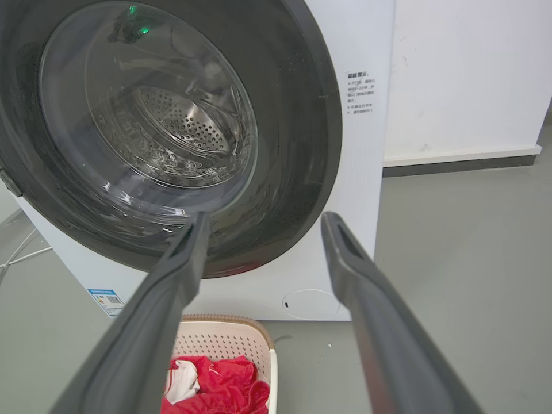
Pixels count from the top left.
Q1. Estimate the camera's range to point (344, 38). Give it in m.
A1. 0.298 meters from the camera.

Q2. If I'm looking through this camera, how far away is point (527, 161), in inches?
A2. Approximately 38.7 inches.

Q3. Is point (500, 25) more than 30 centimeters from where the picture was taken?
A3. yes

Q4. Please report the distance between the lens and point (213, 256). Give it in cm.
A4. Close to 45.8 centimeters.

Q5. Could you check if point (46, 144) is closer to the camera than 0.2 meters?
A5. no

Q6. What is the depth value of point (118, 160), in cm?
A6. Looks like 44.4 centimeters.

